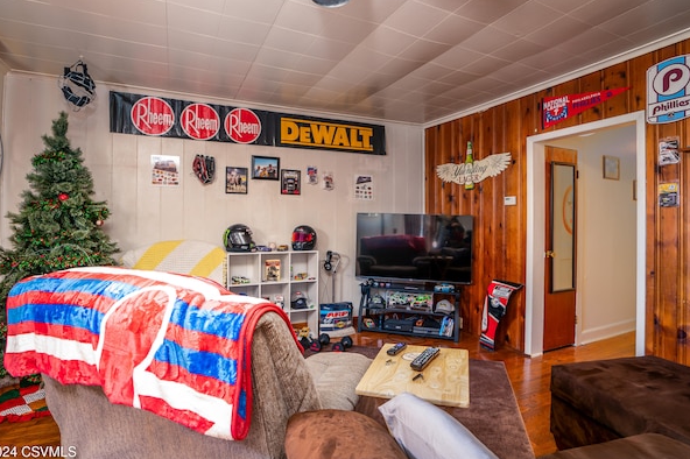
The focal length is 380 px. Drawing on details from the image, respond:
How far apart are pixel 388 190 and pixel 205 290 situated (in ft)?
12.5

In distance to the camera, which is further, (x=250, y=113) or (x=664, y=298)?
(x=250, y=113)

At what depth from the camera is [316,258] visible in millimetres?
4143

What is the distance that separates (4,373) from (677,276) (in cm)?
482

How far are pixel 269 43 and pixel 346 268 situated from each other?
8.90 feet

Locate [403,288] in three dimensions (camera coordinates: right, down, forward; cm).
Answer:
(67, 66, 424)

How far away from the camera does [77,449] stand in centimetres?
163

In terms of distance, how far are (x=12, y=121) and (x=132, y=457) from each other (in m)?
3.24

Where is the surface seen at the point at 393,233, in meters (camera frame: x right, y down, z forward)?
(0.56, 0.05, 4.30)

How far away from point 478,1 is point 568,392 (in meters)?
2.24

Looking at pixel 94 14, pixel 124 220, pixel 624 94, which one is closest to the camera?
pixel 94 14

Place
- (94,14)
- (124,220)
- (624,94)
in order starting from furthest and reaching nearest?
(124,220), (624,94), (94,14)

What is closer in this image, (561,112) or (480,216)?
(561,112)

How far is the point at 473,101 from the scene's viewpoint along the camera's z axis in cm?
398

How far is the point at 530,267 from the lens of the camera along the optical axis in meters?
3.60

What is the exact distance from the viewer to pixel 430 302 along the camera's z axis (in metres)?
4.18

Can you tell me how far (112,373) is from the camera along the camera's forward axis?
122cm

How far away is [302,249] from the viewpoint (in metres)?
4.09

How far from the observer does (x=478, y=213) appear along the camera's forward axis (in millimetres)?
4187

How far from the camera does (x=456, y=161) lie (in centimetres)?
446

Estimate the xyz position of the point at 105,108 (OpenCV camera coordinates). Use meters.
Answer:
(-2.25, -1.14, 3.54)

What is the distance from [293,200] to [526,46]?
2693 mm
